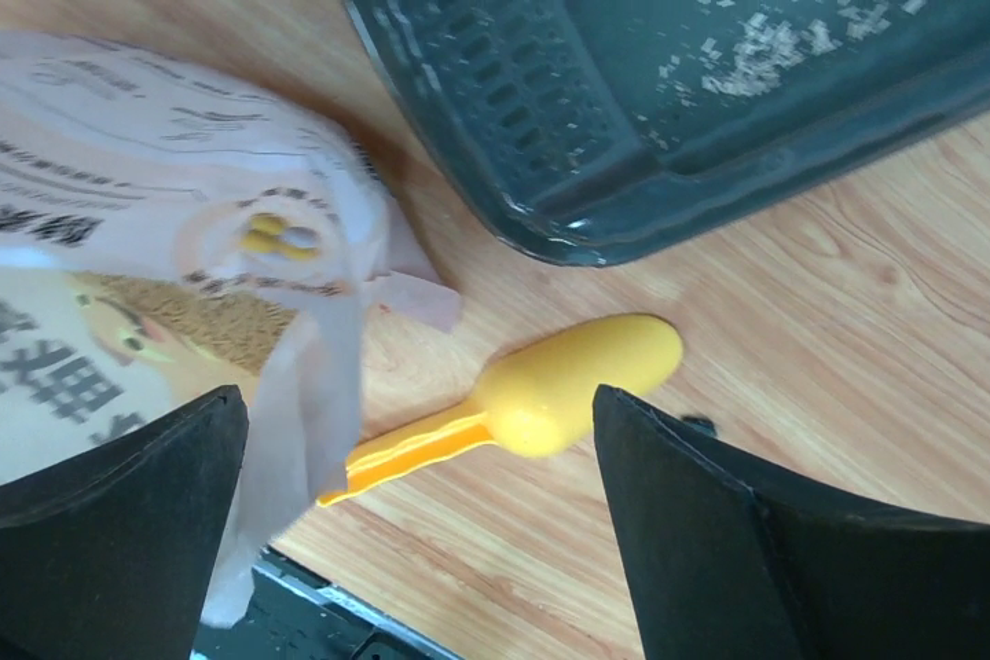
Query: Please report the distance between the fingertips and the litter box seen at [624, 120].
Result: ~15.5 cm
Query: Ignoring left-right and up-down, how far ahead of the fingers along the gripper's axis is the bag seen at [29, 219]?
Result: ~2.2 cm
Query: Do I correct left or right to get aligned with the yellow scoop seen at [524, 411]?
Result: right
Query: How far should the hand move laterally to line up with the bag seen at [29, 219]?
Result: left: 8.3 cm
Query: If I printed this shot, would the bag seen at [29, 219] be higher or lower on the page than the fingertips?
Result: higher
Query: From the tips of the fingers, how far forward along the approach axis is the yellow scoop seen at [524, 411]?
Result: ~8.4 cm
